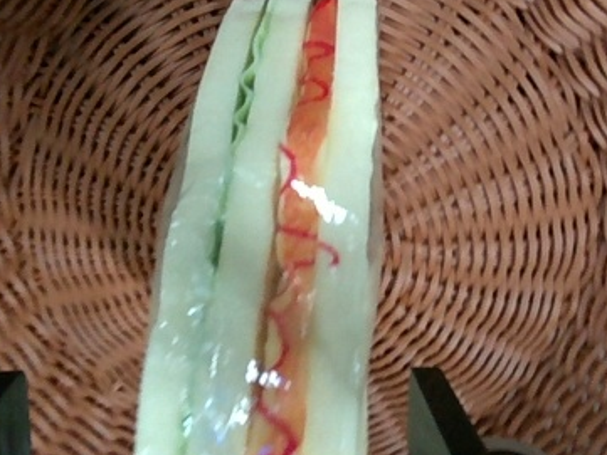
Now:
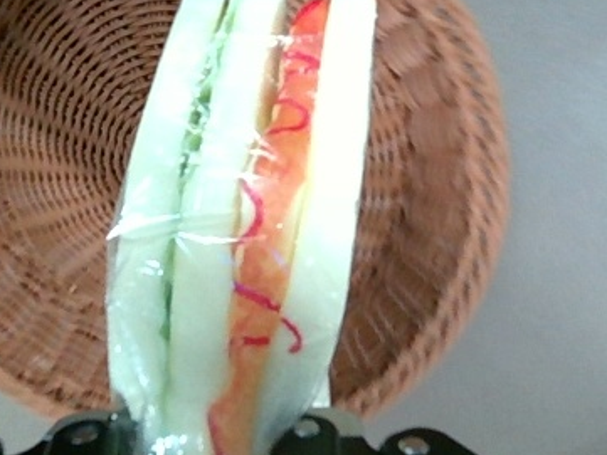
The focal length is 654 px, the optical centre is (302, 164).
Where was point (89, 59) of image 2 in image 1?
[172, 91]
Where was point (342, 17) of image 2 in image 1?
moved
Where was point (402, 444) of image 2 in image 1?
on the gripper
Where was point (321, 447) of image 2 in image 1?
on the gripper
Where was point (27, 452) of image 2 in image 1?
on the gripper
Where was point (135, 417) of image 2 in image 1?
on the gripper
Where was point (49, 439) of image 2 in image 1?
on the gripper
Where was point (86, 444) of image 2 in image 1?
on the gripper
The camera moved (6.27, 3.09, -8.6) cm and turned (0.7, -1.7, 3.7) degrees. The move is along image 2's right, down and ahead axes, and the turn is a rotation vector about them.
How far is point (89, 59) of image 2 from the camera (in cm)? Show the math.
Match in image 1: (172, 91)
Lens distortion: small
With the camera's turn undone = (172, 91) rotated by (-0.7, 1.7, -3.7) degrees = (188, 107)
Disparity in x = 188 - 89 = 99 px
Pixels from centre = 188 - 302 = -114 px
Depth = (focal length × move right - pixels from centre × move ahead) / disparity = (654 × 6.27 - (-114) × (-8.6)) / 99 = (4100.58 - 980.4) / 99 = 3120.18 / 99 = 31.5 cm
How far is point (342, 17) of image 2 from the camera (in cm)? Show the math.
Match in image 1: it moved, so can't triangulate
Depth ≈ 15.5 cm
